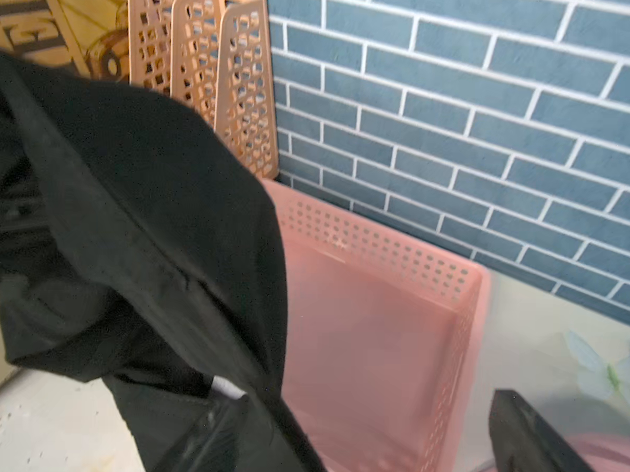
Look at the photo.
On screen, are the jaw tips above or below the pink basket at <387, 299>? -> below
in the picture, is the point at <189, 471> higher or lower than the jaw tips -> lower
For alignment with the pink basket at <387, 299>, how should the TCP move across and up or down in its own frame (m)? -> right 0.042, down 0.241
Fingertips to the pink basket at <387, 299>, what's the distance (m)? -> 0.404
